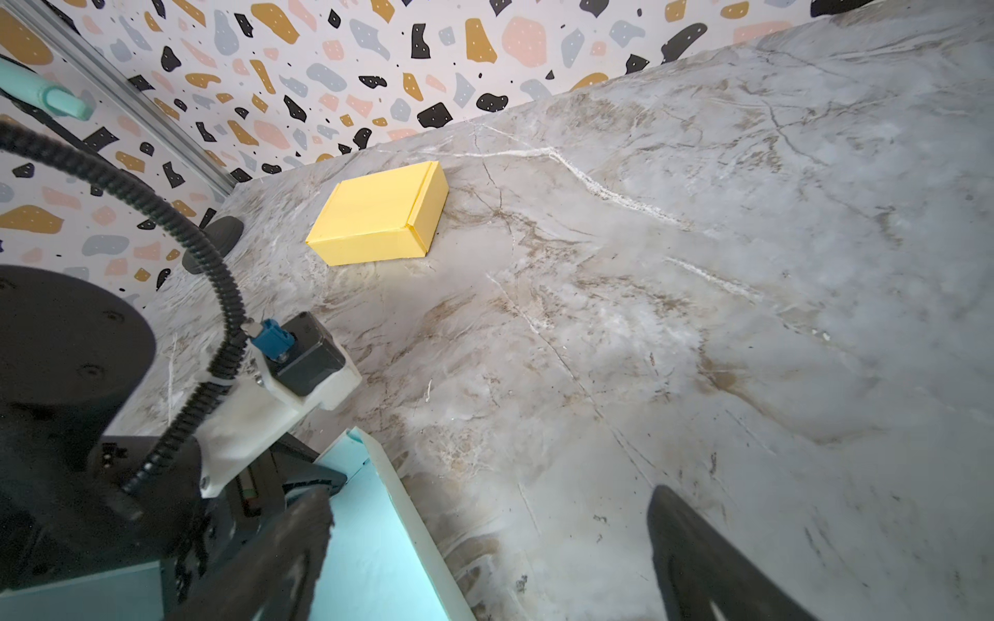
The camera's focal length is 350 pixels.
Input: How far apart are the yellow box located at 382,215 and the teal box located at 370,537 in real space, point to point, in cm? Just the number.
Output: 28.6
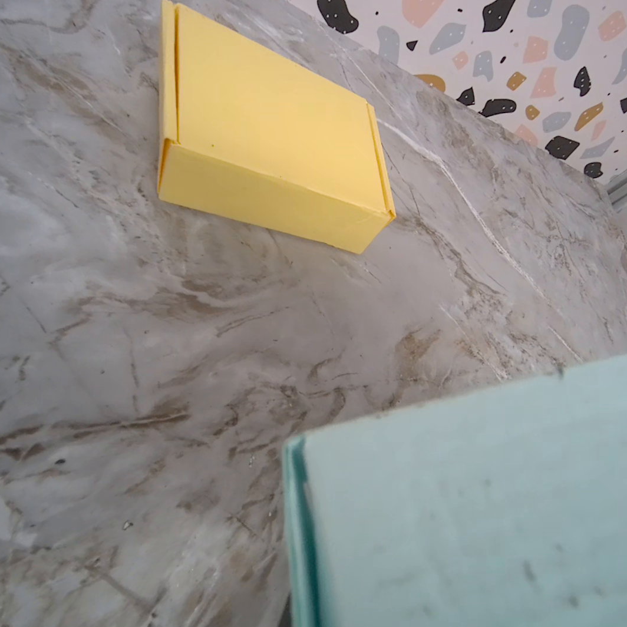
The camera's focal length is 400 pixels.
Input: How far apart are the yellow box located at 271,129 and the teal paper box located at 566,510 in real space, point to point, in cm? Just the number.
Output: 24.9
